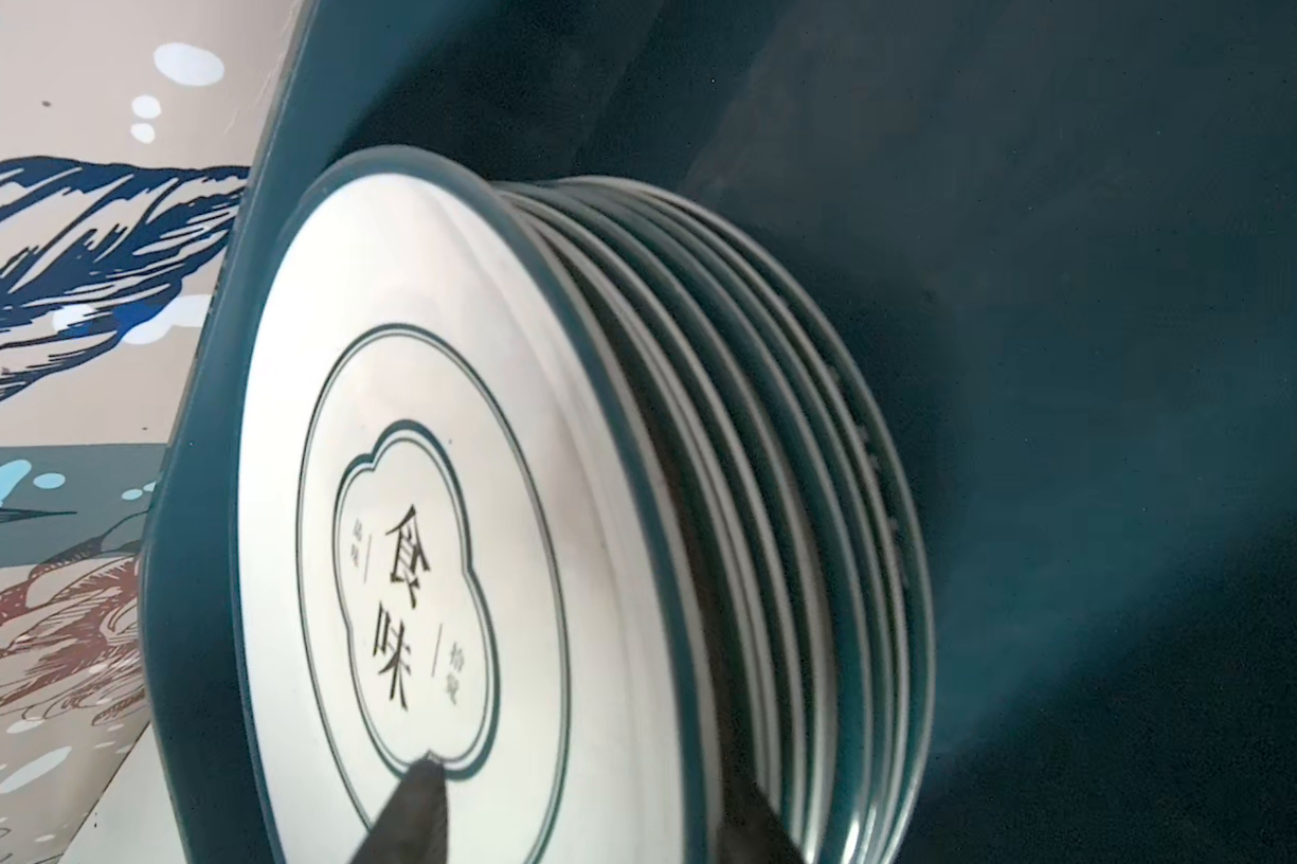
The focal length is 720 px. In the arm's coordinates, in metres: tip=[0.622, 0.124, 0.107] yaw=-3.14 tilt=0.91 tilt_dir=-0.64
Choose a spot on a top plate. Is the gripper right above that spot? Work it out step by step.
Top plate: pixel (444, 533)
Where the gripper would land: (626, 764)
Offset right in the image ≈ -0.056 m
Offset up in the image ≈ 0.023 m
Image right, in the arm's axes = (cos(yaw), sin(yaw)) = (cos(-3.14), sin(-3.14)) = (-1.000, -0.002)
Image up, in the arm's axes = (-sin(yaw), cos(yaw)) = (0.002, -1.000)
Move = offset right * image right + offset up * image up = -0.056 * (-1.000, -0.002) + 0.023 * (0.002, -1.000) = (0.056, -0.023) m
New position = tip + move = (0.622, 0.124) + (0.056, -0.023) = (0.678, 0.101) m
Distance to move = sqrt(0.056^2 + (-0.023)^2) = 0.061 m
Lined up (within 0.02 m)? 0.061 >= 0.02, so no
